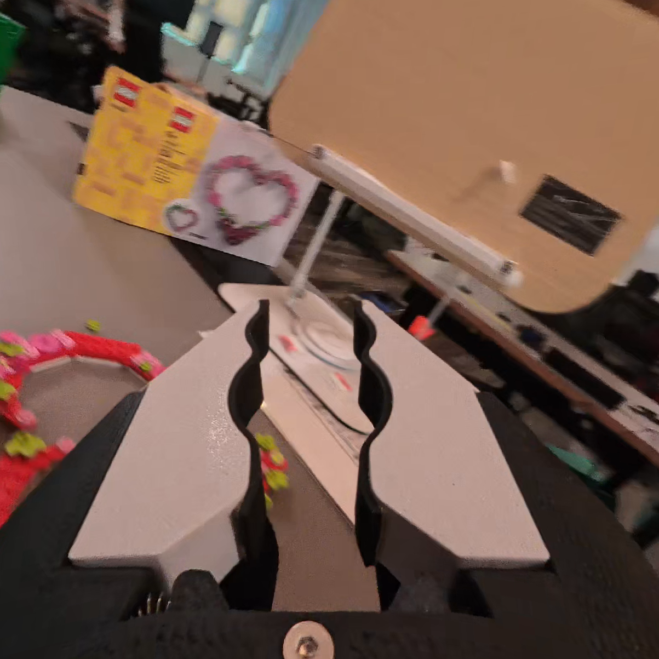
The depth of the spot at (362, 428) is 0.373 m.
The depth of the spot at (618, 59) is 0.371 m.
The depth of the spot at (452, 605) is 0.066 m.
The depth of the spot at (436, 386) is 0.097 m.
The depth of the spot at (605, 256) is 0.373 m.
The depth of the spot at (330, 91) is 0.412 m.
